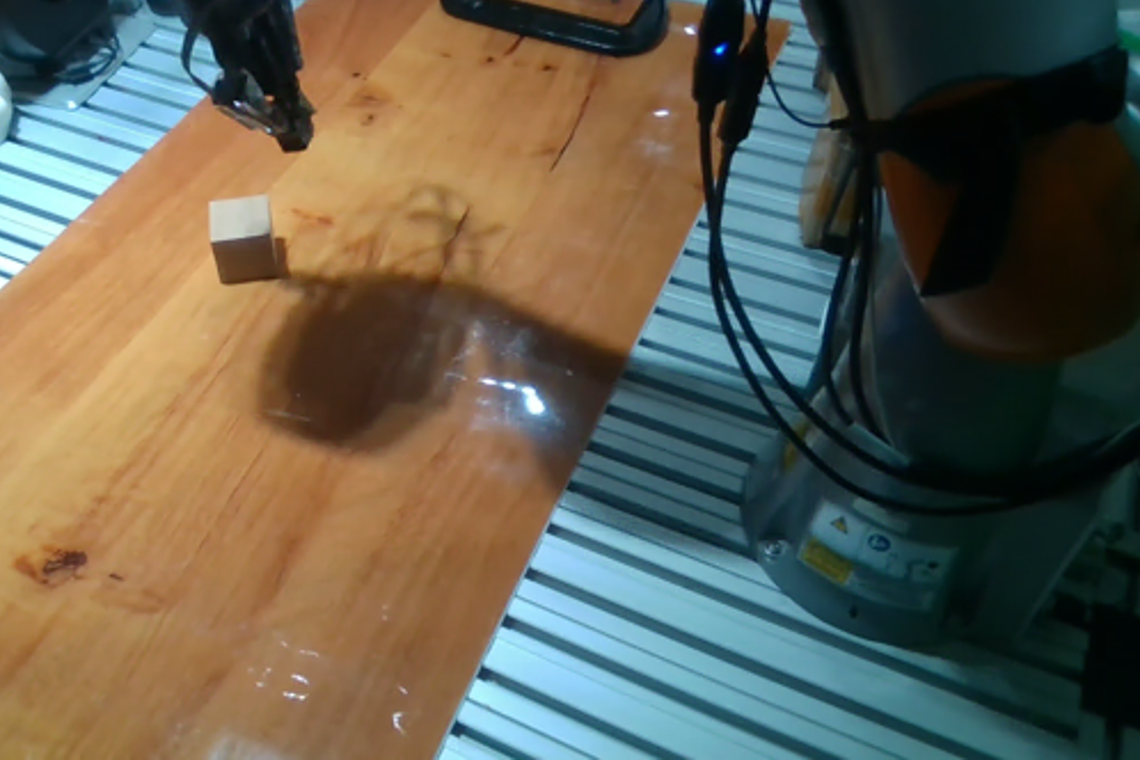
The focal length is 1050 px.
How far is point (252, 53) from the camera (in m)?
0.767
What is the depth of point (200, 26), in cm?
73.7
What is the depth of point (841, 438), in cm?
69.3
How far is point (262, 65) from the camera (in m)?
0.776
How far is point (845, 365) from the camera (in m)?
0.695
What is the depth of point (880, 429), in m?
0.669
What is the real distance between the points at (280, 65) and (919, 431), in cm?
52.0
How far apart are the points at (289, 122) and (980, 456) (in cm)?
54.0
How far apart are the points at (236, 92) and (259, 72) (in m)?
0.040
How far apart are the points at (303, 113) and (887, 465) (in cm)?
50.1
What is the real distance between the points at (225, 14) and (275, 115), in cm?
8.9
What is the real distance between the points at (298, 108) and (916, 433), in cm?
50.7
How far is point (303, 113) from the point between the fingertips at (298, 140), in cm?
2.4
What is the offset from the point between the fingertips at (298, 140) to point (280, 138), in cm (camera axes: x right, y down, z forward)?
-1.1, 0.3, -2.4
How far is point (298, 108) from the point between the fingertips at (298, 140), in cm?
2.8
